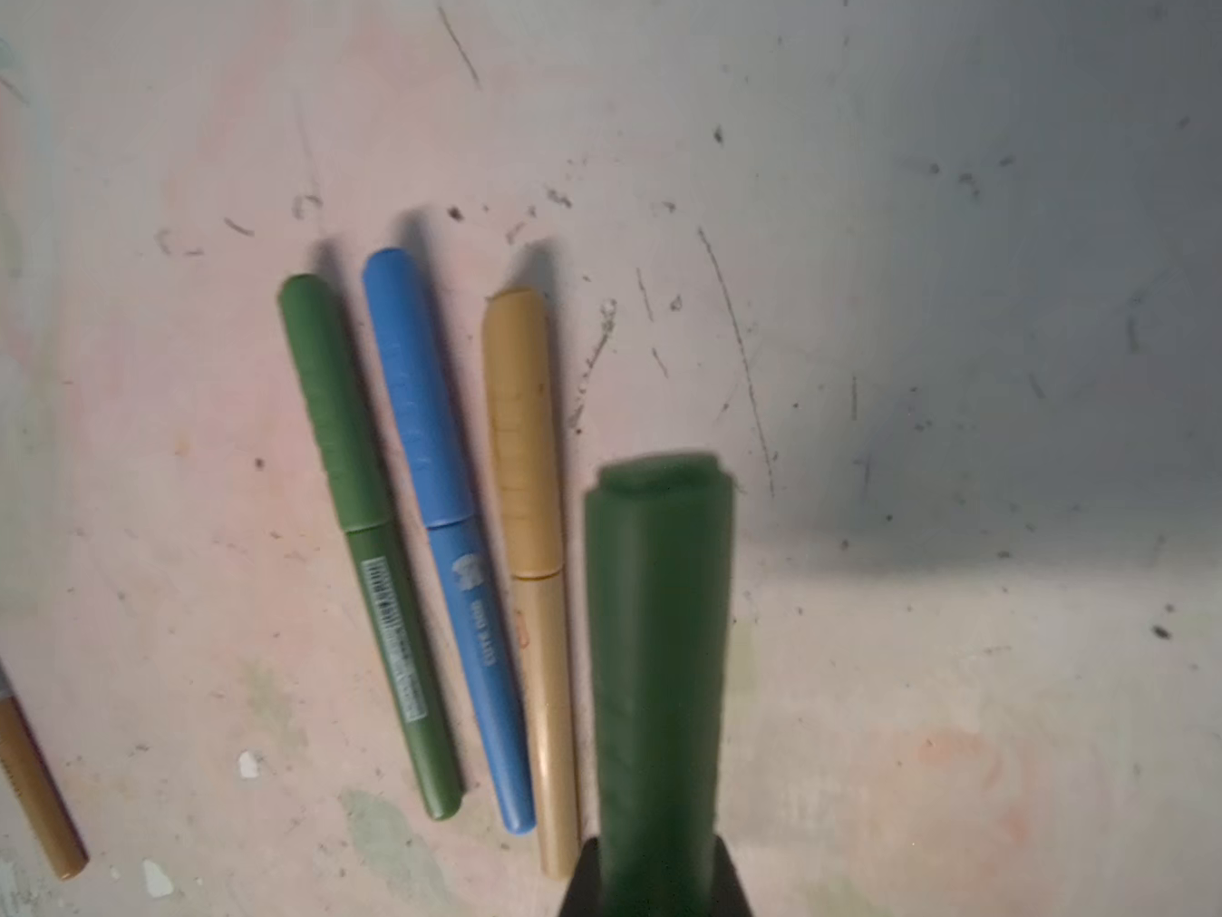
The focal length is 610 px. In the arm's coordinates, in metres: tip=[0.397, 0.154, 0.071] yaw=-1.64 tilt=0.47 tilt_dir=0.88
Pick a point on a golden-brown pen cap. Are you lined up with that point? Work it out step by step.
Golden-brown pen cap: pixel (514, 336)
Where the gripper would land: (729, 703)
Gap right in the image ~ -0.044 m
Gap up in the image ~ 0.077 m
Image right, in the arm's axes = (cos(yaw), sin(yaw)) = (cos(-1.64), sin(-1.64)) = (-0.069, -0.998)
Image up, in the arm's axes = (-sin(yaw), cos(yaw)) = (0.998, -0.069)
Move = gap right * image right + gap up * image up = -0.044 * (-0.069, -0.998) + 0.077 * (0.998, -0.069) = (0.080, 0.039) m
Target = tip + move = (0.397, 0.154) + (0.080, 0.039) = (0.477, 0.193) m
Length of the move = sqrt(0.080**2 + 0.039**2) = 0.089 m
Lined up (within 0.02 m)? 0.089 >= 0.02, so no
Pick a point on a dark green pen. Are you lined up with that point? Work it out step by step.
Dark green pen: pixel (320, 346)
Where the gripper would land: (729, 703)
Gap right in the image ~ -0.102 m
Gap up in the image ~ 0.076 m
Image right, in the arm's axes = (cos(yaw), sin(yaw)) = (cos(-1.64), sin(-1.64)) = (-0.069, -0.998)
Image up, in the arm's axes = (-sin(yaw), cos(yaw)) = (0.998, -0.069)
Move = gap right * image right + gap up * image up = -0.102 * (-0.069, -0.998) + 0.076 * (0.998, -0.069) = (0.083, 0.097) m
Target = tip + move = (0.397, 0.154) + (0.083, 0.097) = (0.480, 0.251) m
Length of the move = sqrt(0.083**2 + 0.097**2) = 0.128 m
Lined up (within 0.02 m)? 0.128 >= 0.02, so no
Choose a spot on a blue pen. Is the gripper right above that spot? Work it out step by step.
Blue pen: pixel (405, 331)
Where the gripper would land: (729, 703)
Gap right in the image ~ -0.075 m
Gap up in the image ~ 0.079 m
Image right, in the arm's axes = (cos(yaw), sin(yaw)) = (cos(-1.64), sin(-1.64)) = (-0.069, -0.998)
Image up, in the arm's axes = (-sin(yaw), cos(yaw)) = (0.998, -0.069)
Move = gap right * image right + gap up * image up = -0.075 * (-0.069, -0.998) + 0.079 * (0.998, -0.069) = (0.084, 0.069) m
Target = tip + move = (0.397, 0.154) + (0.084, 0.069) = (0.481, 0.223) m
Length of the move = sqrt(0.084**2 + 0.069**2) = 0.109 m
Lined up (within 0.02 m)? 0.109 >= 0.02, so no
